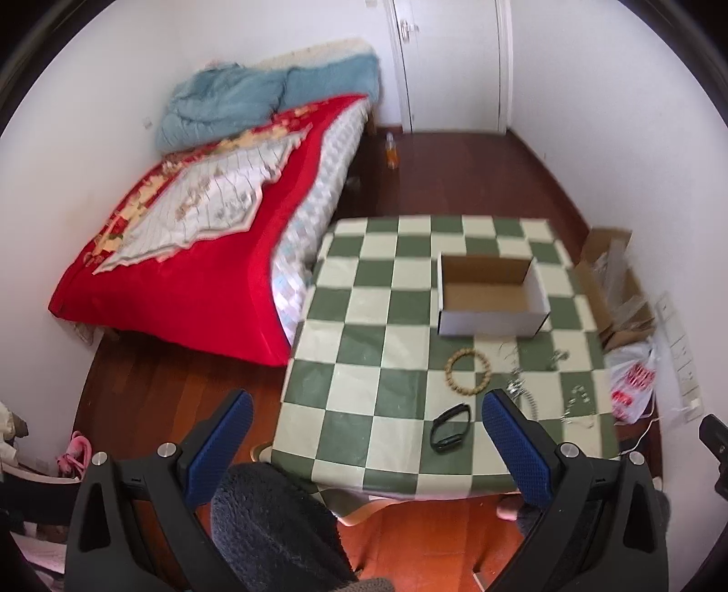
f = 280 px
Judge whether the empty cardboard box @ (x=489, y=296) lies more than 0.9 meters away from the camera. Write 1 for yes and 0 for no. 0
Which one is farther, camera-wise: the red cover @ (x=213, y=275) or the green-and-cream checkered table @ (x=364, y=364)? The red cover.
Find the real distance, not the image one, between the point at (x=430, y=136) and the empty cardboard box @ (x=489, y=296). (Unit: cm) 204.6 centimeters.
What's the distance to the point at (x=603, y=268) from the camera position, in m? 0.791 meters.
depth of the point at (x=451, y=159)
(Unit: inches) 65.4 inches.
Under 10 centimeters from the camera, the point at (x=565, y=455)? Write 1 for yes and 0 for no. 1
